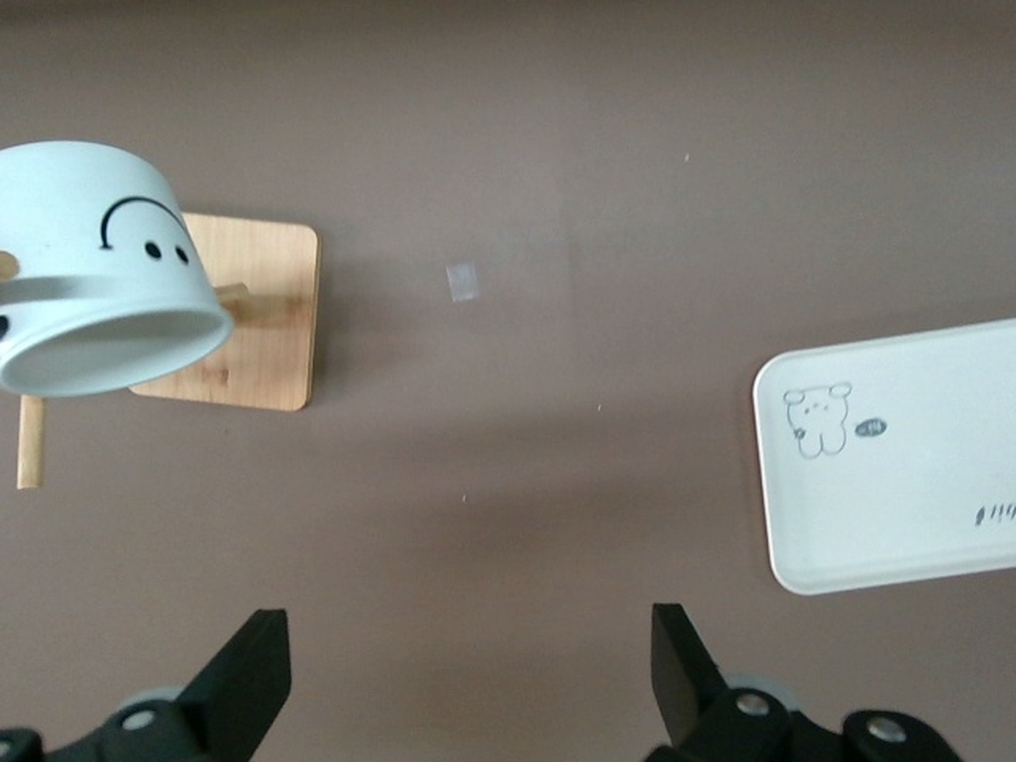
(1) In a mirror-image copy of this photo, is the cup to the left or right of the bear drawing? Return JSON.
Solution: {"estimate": "right"}
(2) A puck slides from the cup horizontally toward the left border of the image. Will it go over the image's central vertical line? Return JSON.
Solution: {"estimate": "no"}
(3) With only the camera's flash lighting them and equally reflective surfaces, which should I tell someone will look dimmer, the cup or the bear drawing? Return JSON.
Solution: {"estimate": "the bear drawing"}
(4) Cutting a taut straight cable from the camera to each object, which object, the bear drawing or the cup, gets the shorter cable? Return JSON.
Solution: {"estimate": "the cup"}
